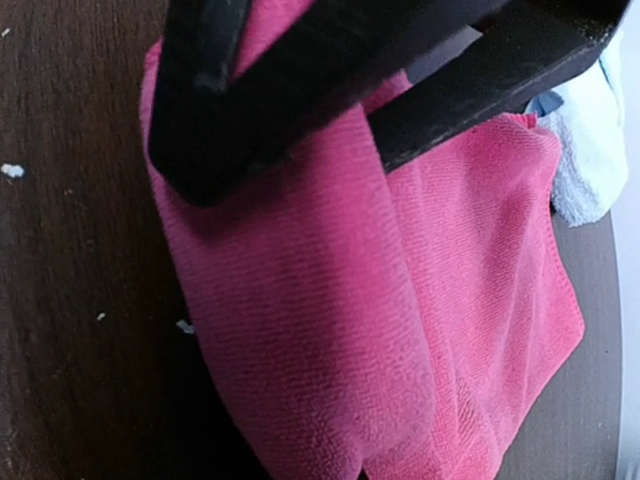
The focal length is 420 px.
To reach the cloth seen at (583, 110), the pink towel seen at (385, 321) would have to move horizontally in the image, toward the right.
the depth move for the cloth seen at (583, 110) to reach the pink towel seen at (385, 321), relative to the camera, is closer
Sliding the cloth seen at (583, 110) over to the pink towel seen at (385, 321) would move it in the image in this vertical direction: down.
